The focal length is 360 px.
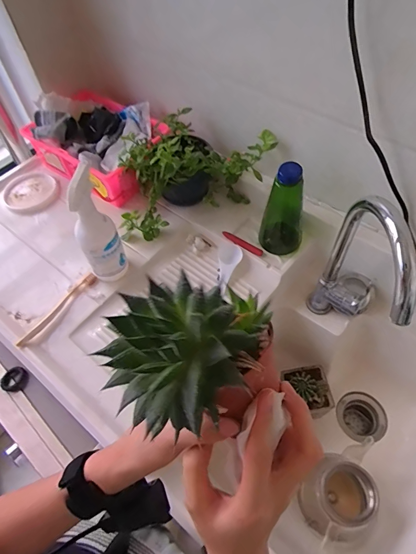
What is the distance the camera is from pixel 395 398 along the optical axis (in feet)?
2.678

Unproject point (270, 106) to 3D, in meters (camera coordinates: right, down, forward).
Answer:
(0.145, -0.398, 0.835)

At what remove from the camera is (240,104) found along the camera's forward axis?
2.694 ft

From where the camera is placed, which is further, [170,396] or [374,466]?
[374,466]

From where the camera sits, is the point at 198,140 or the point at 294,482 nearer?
the point at 294,482

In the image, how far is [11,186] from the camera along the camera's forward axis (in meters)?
0.881

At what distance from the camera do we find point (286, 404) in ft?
0.860

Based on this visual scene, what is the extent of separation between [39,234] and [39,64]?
413mm

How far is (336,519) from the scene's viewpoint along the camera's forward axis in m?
0.599

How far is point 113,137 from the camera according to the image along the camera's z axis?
2.767 feet

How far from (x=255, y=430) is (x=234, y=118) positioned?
0.756 meters

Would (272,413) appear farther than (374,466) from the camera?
No

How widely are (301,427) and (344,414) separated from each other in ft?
2.396

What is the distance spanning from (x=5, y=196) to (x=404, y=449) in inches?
42.28

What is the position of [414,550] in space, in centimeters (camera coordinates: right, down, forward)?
(32.3, 42.7, 56.0)

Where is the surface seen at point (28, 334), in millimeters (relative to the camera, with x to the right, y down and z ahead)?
(-325, 105, 648)

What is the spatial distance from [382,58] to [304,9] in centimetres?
34.9

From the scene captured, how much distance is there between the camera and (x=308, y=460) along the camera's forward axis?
0.819 ft

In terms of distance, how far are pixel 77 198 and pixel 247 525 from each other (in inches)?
18.95

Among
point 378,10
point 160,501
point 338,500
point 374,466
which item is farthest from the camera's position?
point 374,466

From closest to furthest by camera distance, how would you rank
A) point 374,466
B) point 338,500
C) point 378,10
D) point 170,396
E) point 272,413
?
point 170,396 < point 272,413 < point 378,10 < point 338,500 < point 374,466

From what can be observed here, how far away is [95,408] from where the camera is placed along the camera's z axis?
605 millimetres

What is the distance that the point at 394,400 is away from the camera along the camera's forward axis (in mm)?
816
